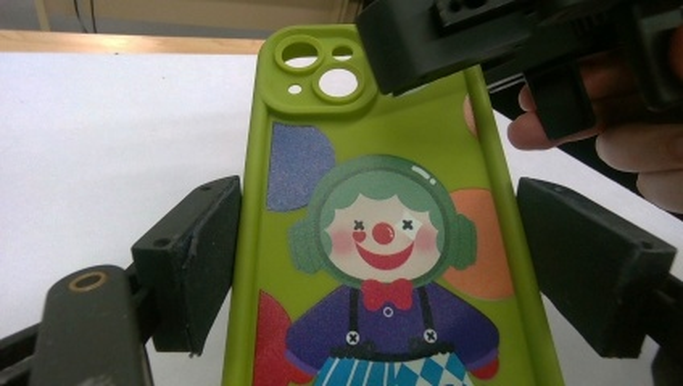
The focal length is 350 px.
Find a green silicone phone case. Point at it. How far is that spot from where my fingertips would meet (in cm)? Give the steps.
Where the fingertips would meet: at (371, 216), depth ≈ 11.4 cm
Green silicone phone case: at (385, 290), depth ≈ 8.3 cm
Ahead = object depth − fingertip depth = 8.3 − 11.4 = -3.1 cm
Right of the fingertips ≈ 0.1 cm
Down from the fingertips ≈ 1.6 cm
Distance = √(ahead² + right² + down²) = √((-3.1)² + 0.1² + 1.6²) = 3.5 cm
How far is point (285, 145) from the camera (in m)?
0.098
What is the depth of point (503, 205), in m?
0.089
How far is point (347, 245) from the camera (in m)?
0.087
